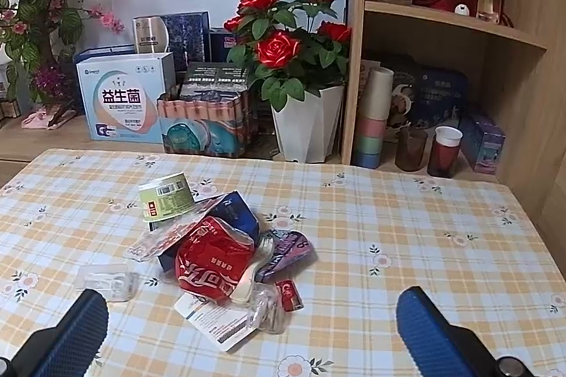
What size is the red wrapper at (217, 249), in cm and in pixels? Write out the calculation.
True size ~ 9.0 cm
Opposite edges: (193, 292), (230, 226)
Size in the image = sqrt((230 - 193)**2 + (292 - 226)**2) = 76 px
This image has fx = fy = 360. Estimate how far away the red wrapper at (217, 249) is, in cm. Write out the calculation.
Depth = focal length * true size / size in the image = 360 * 9.0 / 76 = 42.6 cm
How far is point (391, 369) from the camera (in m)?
0.367
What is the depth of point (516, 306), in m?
0.419
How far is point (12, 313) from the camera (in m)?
0.424
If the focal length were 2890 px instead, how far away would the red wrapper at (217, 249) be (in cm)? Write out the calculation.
Depth = focal length * true size / size in the image = 2890 * 9.0 / 76 = 342.2 cm
